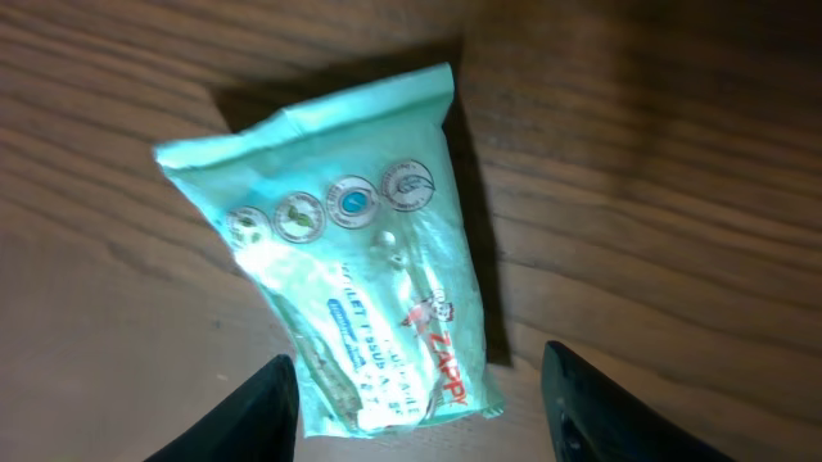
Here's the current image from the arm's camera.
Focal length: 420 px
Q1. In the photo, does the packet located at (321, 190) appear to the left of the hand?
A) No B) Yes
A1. B) Yes

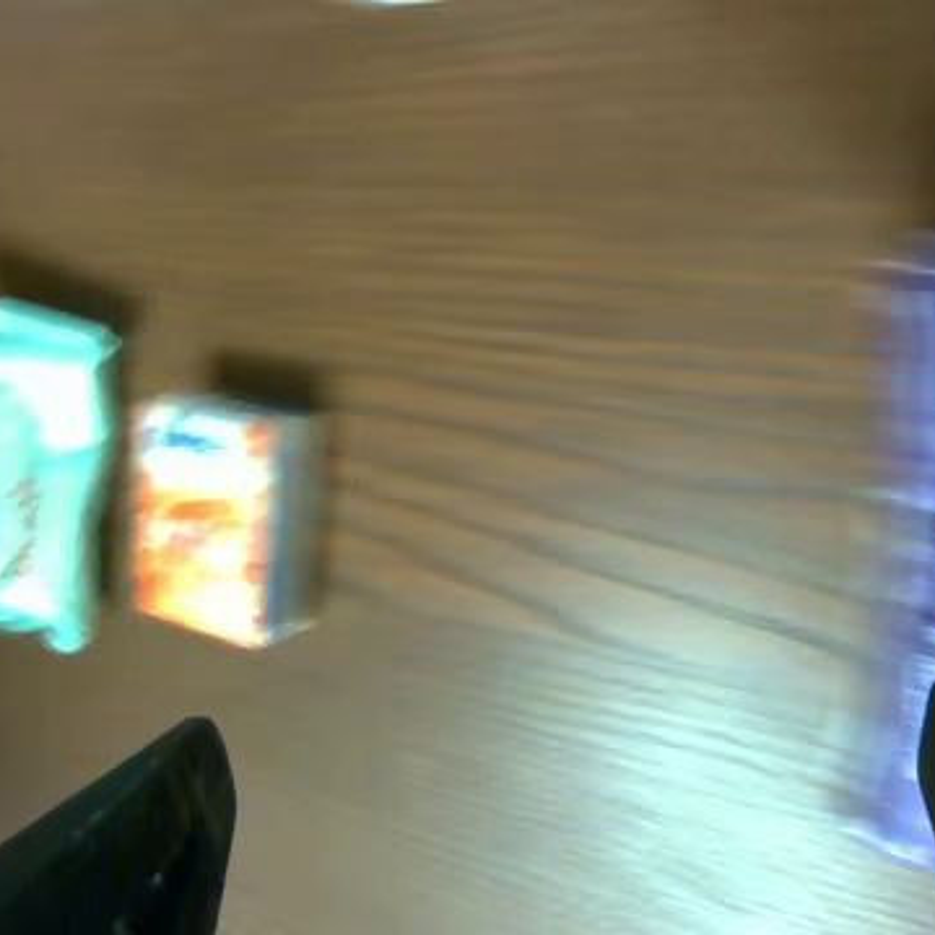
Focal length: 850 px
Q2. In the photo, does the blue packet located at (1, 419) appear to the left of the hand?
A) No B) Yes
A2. B) Yes

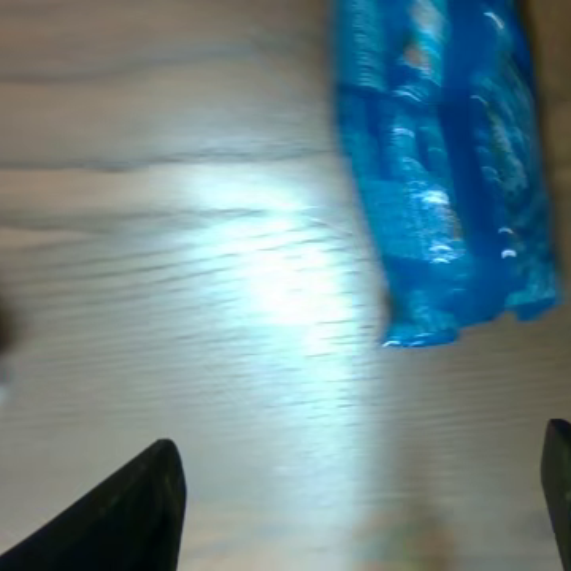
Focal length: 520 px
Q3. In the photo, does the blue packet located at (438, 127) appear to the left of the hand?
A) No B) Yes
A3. A) No

